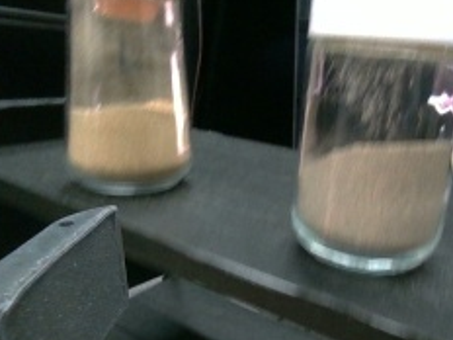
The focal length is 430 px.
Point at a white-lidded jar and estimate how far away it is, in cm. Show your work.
Pixel: (127, 112)
Edges: (69, 76), (184, 74)
Apparent span = √((184 - 69)² + (76 - 74)²) = 115 px
Actual span ≈ 5.1 cm
Depth = focal length × actual span / apparent span = 430 × 5.1 / 115 = 19.1 cm
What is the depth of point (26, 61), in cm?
89.3
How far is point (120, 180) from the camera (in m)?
0.20
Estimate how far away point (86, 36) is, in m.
0.18
